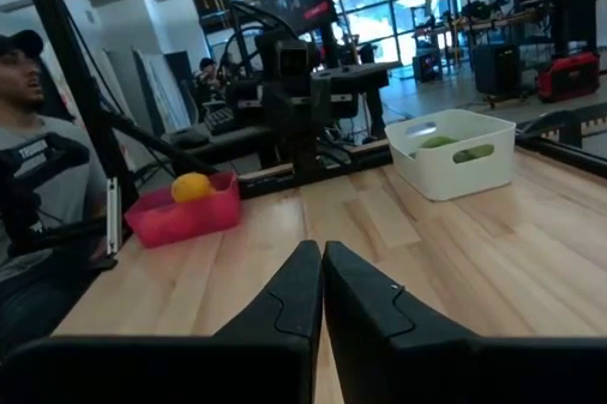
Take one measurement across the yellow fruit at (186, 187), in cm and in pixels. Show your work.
Real size ≈ 6.3 cm
Opposite edges: (172, 191), (209, 182)
Apparent size = √((209 − 172)² + (191 − 182)²) = 38 px
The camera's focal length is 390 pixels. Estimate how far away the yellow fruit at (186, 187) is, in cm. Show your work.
Depth = focal length × real size / apparent size = 390 × 6.3 / 38 = 64.7 cm
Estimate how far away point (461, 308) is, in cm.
34.3
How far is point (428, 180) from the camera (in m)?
0.545
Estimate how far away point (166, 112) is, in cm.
482.6
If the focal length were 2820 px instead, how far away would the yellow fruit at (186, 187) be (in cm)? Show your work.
Depth = focal length × real size / apparent size = 2820 × 6.3 / 38 = 467.5 cm
